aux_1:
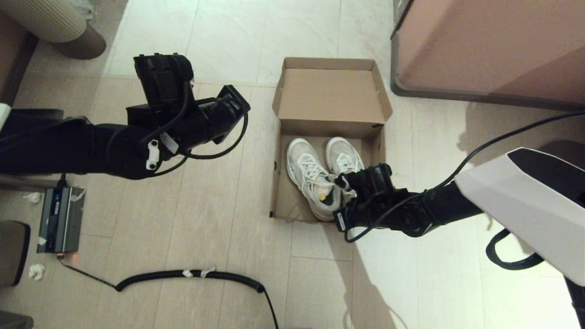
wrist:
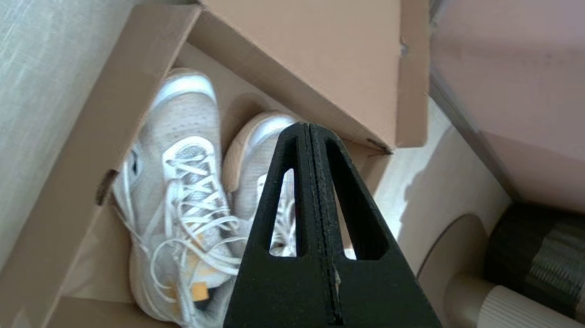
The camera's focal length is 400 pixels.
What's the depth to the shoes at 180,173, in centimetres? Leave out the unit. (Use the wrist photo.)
35.8

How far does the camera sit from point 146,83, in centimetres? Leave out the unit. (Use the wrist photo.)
28.4

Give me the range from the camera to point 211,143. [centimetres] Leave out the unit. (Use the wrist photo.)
37.8

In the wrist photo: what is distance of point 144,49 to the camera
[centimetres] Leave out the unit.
30.7

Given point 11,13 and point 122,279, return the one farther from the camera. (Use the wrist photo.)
point 122,279

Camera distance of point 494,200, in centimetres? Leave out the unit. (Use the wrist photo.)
106.8

